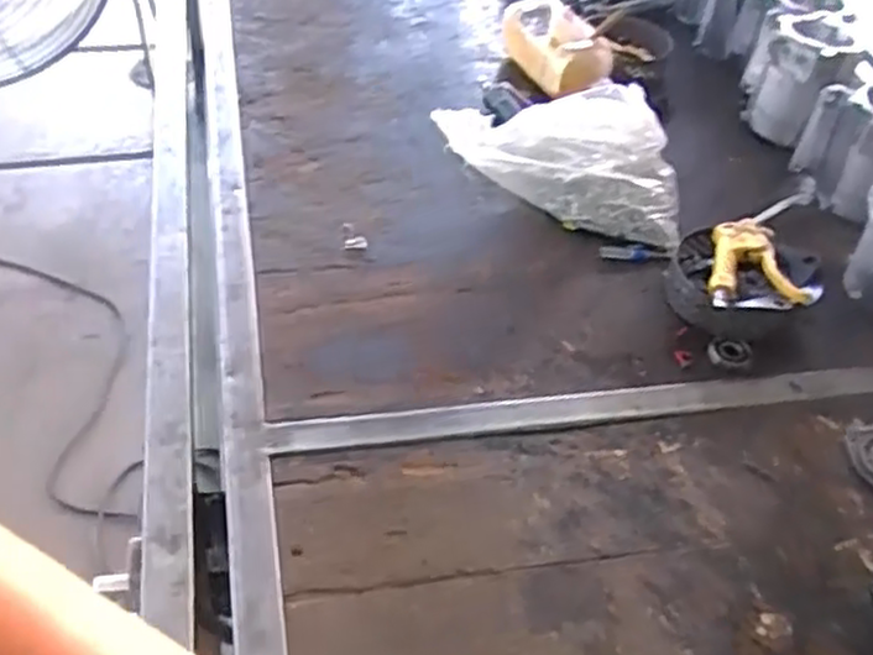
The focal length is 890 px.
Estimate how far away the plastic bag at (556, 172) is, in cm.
101.1
